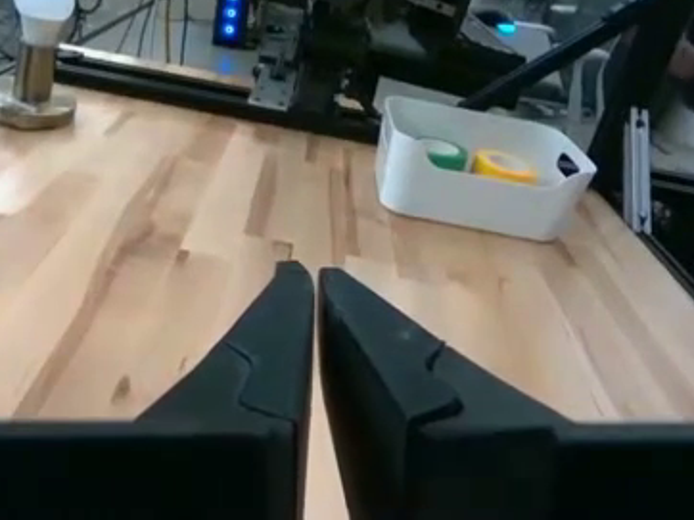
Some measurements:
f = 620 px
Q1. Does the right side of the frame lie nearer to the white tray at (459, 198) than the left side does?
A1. yes

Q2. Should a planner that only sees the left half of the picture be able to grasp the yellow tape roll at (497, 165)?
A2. no

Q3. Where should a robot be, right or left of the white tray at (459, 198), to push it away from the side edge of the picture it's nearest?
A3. right

